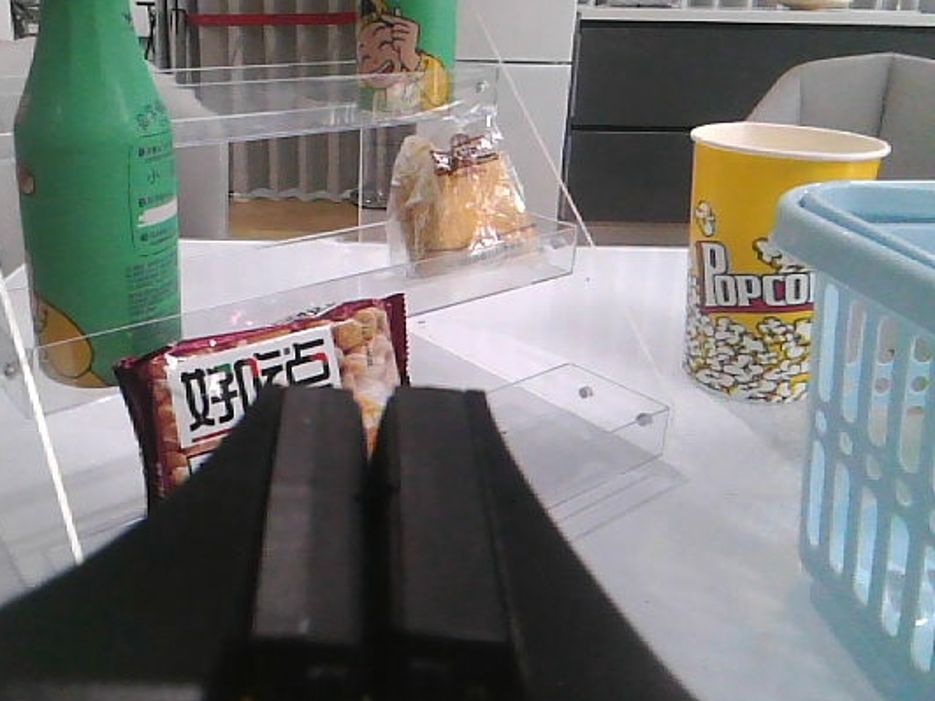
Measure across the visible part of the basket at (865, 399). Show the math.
True size ≈ 20.5 cm
Edges: (853, 181), (853, 650)
Apparent size = 650 - 181 = 469 px
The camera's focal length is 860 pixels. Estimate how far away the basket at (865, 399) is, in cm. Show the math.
Depth = focal length · true size / apparent size = 860 · 20.5 / 469 = 37.6 cm
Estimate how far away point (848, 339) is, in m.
0.36
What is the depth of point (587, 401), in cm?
59.4
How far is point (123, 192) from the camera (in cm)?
36.2
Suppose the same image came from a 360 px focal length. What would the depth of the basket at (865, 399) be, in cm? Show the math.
Depth = focal length · true size / apparent size = 360 · 20.5 / 469 = 15.7 cm
